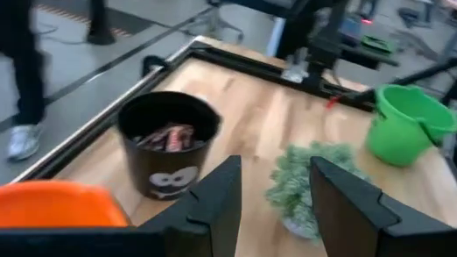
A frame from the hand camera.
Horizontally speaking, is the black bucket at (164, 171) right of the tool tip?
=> no
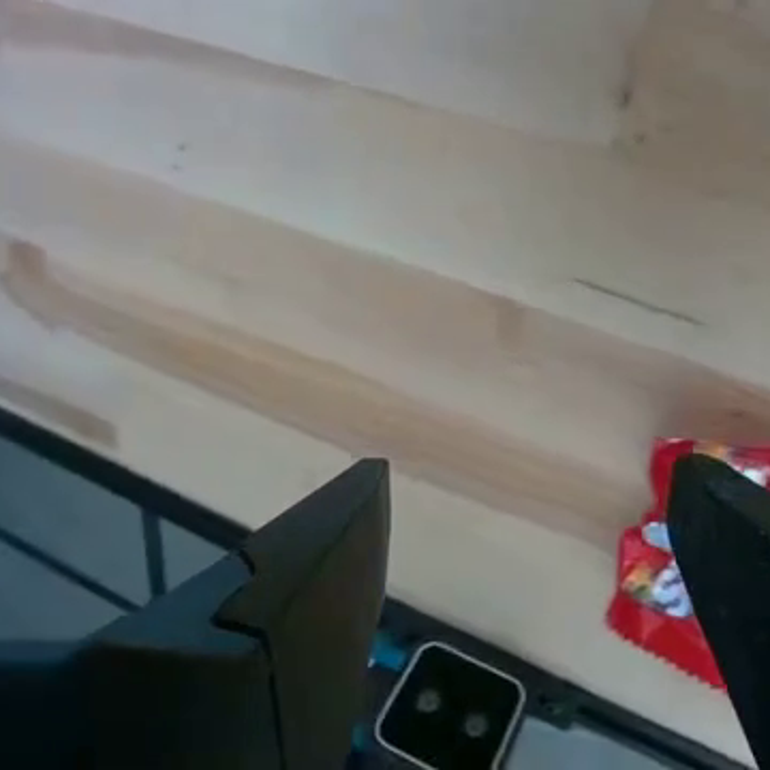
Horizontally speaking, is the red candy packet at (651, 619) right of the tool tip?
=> yes
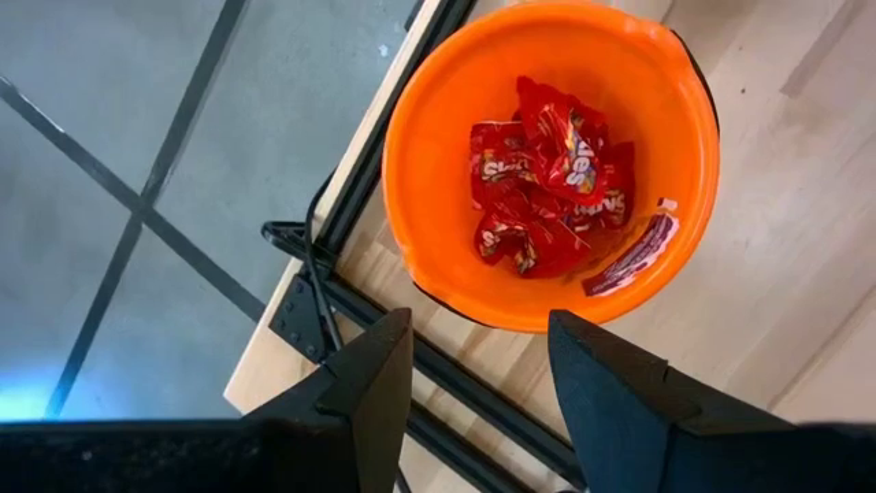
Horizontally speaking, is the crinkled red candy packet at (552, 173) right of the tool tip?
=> yes
